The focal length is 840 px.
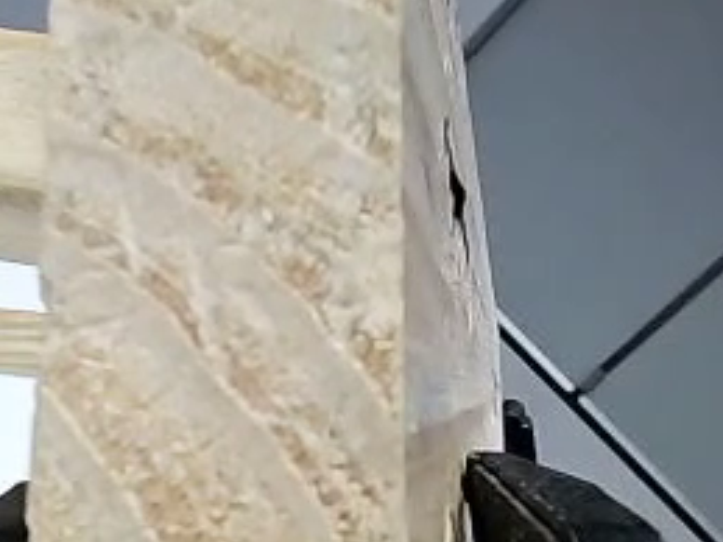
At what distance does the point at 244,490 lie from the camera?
5.9 cm

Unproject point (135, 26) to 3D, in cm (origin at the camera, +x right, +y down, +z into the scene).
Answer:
(-1.8, -1.9, 7.0)

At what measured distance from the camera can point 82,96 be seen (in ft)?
0.225

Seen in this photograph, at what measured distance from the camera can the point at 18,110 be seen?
9.2 centimetres

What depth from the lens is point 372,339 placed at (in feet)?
0.201

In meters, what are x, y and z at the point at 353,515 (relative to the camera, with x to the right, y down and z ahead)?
(-0.001, 0.017, 0.058)

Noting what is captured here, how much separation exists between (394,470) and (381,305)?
0.012m

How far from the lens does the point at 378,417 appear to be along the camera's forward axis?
59 mm

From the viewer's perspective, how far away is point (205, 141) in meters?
0.067

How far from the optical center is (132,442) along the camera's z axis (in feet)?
0.198

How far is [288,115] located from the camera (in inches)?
2.63

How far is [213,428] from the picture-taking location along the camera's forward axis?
6.0 centimetres

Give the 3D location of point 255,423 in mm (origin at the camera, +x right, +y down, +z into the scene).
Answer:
(-8, 11, 60)
